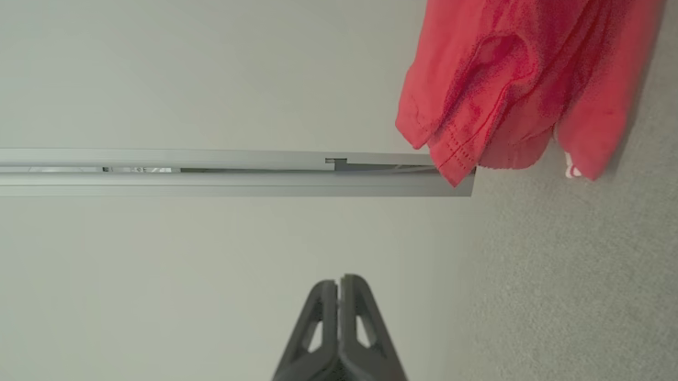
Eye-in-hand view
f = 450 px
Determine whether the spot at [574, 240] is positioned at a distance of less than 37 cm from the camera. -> Yep
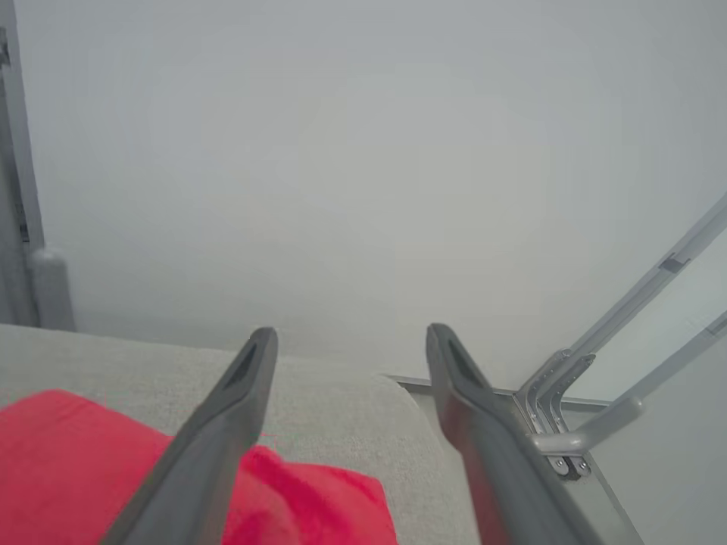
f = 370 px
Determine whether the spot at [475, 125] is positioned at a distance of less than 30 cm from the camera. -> Nope
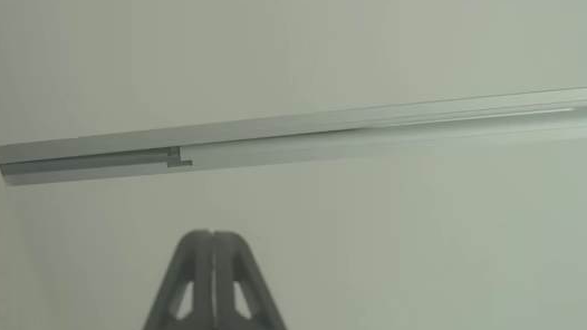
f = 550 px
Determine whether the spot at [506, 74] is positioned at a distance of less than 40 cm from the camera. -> Nope
